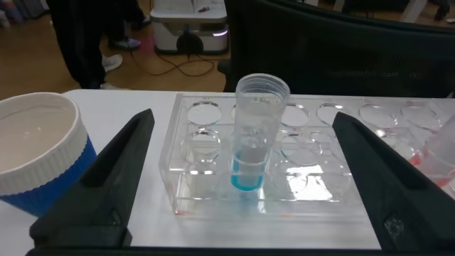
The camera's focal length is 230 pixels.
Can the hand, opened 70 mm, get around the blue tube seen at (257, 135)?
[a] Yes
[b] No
[a]
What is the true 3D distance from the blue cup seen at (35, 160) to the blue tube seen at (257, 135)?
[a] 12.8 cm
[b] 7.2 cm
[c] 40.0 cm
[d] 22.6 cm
[a]
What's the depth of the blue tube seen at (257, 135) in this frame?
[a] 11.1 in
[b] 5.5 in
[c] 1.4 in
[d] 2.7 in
[b]
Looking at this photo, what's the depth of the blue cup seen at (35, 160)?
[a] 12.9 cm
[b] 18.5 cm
[a]
